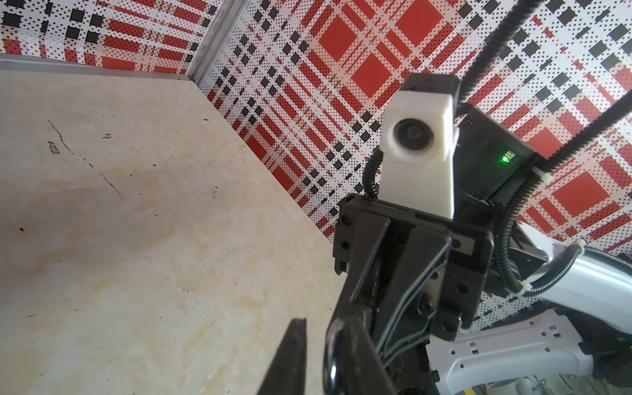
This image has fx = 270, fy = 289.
From the look of it, pixel (271, 65) is 69 cm from the camera.
From the viewpoint of this photo, the shackle at (330, 360) is 8 cm away.
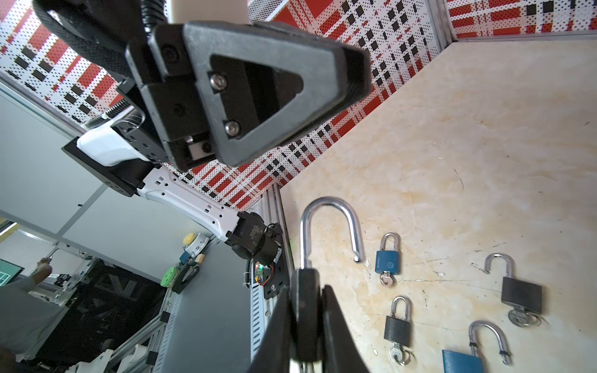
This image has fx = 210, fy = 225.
From the look of it, the black padlock at (305, 310) is 8 cm from the camera.
From the viewpoint of this photo, pixel (215, 57) is 10 cm away.
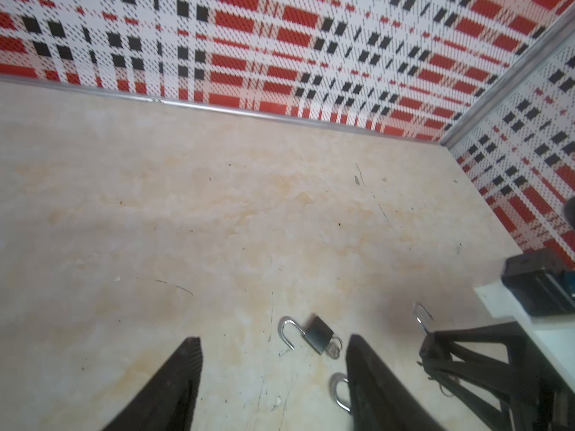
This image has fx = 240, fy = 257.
From the look of it, pixel (399, 130) is 71 cm from the camera.
From the viewpoint of this photo, the held shackle at (422, 320) is 38 cm away.
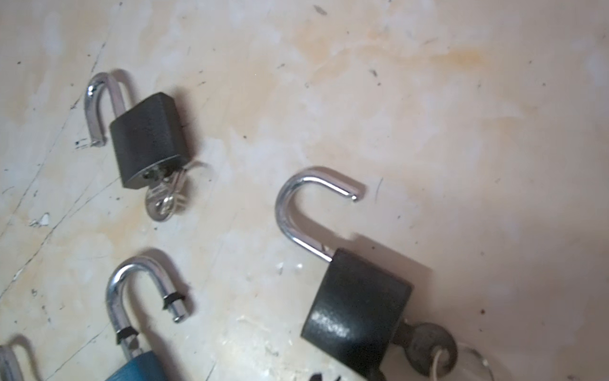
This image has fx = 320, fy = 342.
From the look of it, the key at (426, 347) is 10 cm from the camera.
From the viewpoint of this photo, the black padlock at (357, 313) is 10 cm away.
